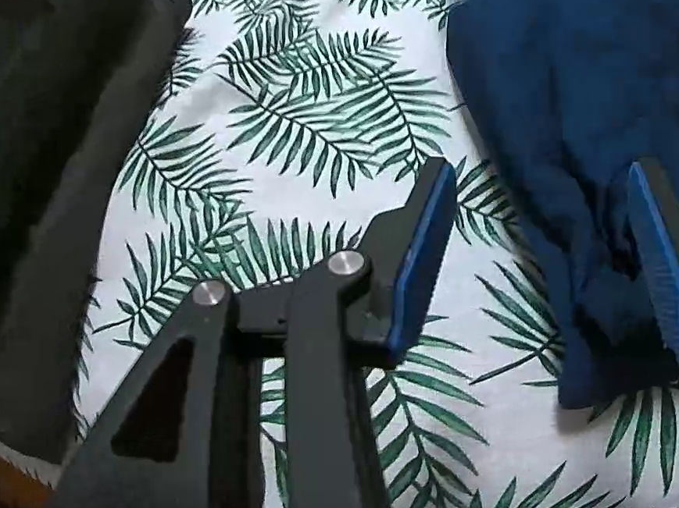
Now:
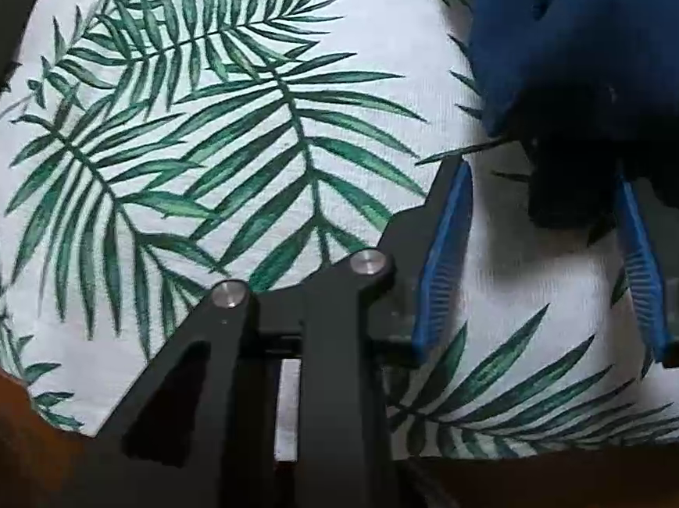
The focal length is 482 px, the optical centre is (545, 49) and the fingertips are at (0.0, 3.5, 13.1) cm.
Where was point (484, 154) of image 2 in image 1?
[518, 368]
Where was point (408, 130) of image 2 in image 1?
[459, 360]
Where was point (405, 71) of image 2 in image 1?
[448, 312]
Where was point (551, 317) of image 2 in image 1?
[569, 467]
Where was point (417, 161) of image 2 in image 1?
[470, 381]
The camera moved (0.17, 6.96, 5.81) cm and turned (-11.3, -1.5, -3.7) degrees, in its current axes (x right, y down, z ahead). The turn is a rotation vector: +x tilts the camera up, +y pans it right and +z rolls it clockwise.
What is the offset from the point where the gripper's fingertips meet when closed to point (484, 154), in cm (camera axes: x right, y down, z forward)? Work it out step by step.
Same point in image 1: (518, 368)
Lens distortion: too large to triangulate
Depth by eye: about 13.7 cm
Right of the camera = (x - centre x) * depth / focal length = (484 - 545) * 13.7 / 482 = -1.7 cm
Down from the camera = (y - centre y) * depth / focal length = (154 - 49) * 13.7 / 482 = 3.0 cm
From the fingertips = (right, down, depth) - fingertips = (-1.7, 3.0, 13.7) - (0.0, 3.5, 13.1) = (-1.7, -0.5, 0.6) cm
Between the fingers? maybe
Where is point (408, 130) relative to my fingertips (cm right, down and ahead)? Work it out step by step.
Same point in image 1: (459, 360)
Lens distortion: too large to triangulate
Depth by eye: about 13.5 cm
Right of the camera: about -4.0 cm
Down from the camera: about 2.4 cm
From the fingertips = (right, down, depth) - fingertips = (-4.0, 2.4, 13.5) - (0.0, 3.5, 13.1) = (-4.0, -1.1, 0.4) cm
Between the fingers? maybe
